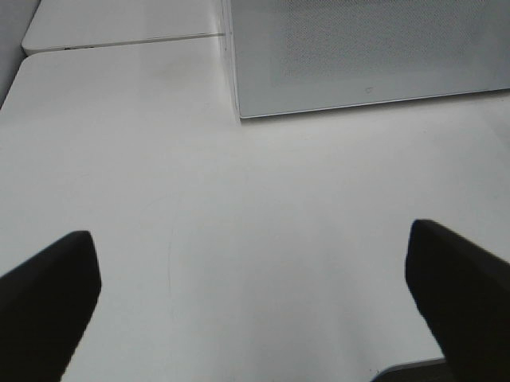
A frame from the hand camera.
Taken left-right from the claw, the microwave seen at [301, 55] is located 62 mm right.
For the fingers to point right at the microwave, the wrist-cam view says move up.
The forward offset of the microwave from the gripper's fingertips along the gripper's pointing direction is 385 mm.
